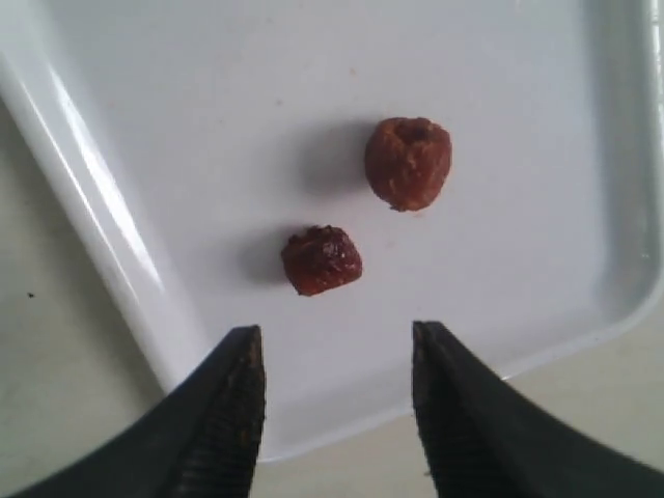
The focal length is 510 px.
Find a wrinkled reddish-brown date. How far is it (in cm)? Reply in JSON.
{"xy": [322, 258], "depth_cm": 16.2}
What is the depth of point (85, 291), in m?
0.169
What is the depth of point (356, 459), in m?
0.217
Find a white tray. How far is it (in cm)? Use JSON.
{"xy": [197, 130], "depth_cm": 15.7}
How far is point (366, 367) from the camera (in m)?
0.200
